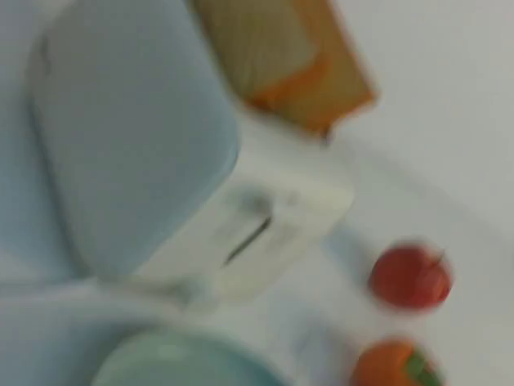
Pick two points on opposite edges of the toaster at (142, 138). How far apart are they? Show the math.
True span ~ 23.5 cm
Opposite edges: (43, 32), (274, 278)
Span in the image = sqrt((274 - 43)**2 + (278 - 32)**2) = 337 px
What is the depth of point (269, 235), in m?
0.479
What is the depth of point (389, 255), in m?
0.732
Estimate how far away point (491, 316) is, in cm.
98.3
